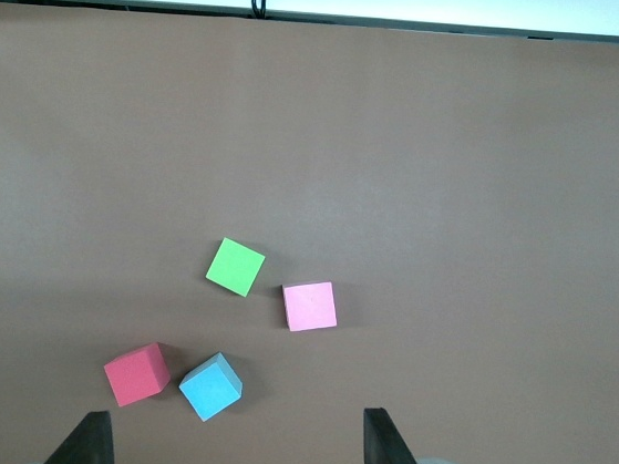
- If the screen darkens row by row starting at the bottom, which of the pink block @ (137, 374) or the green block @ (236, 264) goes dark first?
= the pink block
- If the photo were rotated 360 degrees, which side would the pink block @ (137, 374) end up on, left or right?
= left
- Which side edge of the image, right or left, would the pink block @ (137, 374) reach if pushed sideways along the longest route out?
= right
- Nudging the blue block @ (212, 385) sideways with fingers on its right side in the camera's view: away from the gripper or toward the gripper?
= away from the gripper
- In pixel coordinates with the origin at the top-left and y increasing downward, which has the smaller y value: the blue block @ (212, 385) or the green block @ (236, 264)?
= the green block
